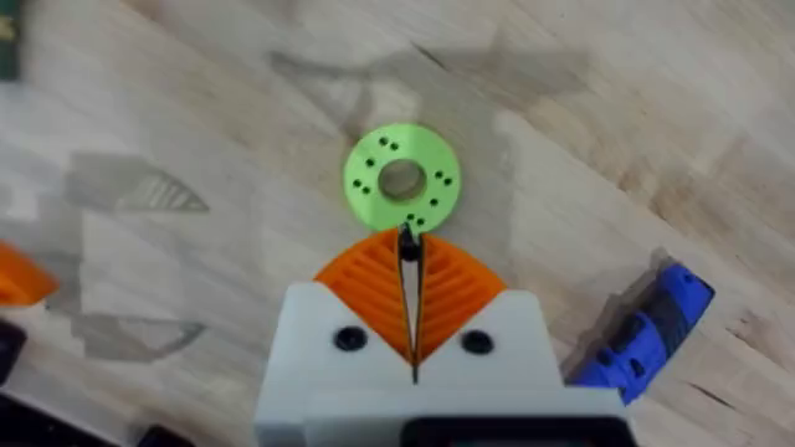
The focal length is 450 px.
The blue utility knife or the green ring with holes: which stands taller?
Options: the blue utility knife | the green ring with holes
the blue utility knife
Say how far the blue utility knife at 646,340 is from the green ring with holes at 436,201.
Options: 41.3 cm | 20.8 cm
20.8 cm
